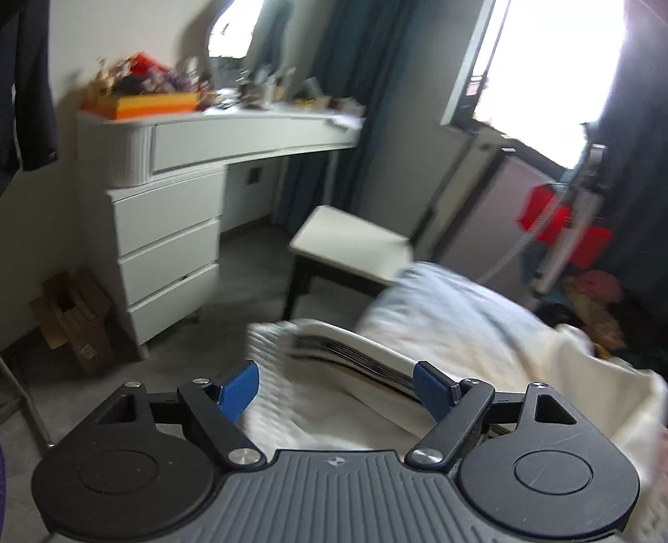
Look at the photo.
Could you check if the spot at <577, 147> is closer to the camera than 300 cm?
yes
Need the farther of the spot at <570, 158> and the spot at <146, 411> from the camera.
spot at <570, 158>
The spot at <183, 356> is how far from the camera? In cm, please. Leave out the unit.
103.3
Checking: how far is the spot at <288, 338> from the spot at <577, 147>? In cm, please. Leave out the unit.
168.7
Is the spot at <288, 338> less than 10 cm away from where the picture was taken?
no
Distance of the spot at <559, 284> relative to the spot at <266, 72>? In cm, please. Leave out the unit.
161.5
